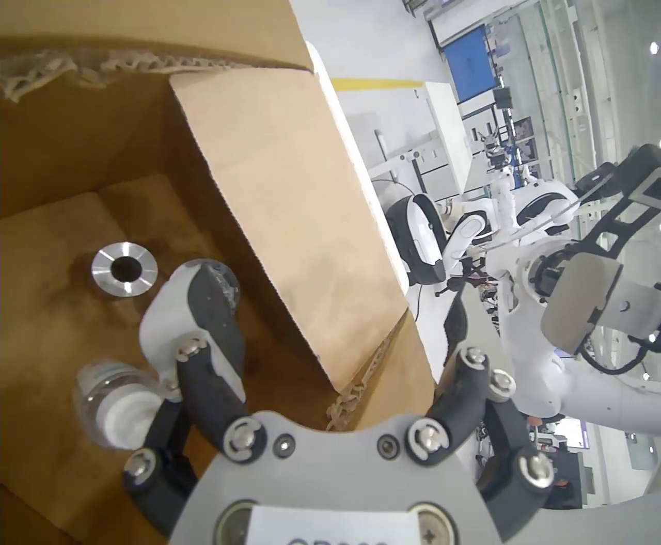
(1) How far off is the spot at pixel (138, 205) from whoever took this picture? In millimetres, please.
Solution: 212 millimetres.
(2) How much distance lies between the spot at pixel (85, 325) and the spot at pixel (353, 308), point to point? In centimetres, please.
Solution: 20.9 centimetres.
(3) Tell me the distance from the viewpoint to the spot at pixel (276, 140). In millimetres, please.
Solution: 160 millimetres.
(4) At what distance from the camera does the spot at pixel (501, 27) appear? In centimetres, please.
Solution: 419.2 centimetres.
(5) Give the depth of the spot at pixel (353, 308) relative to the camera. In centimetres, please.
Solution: 20.3 centimetres.
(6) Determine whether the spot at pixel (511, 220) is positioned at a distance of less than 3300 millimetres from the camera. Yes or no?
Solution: Yes.
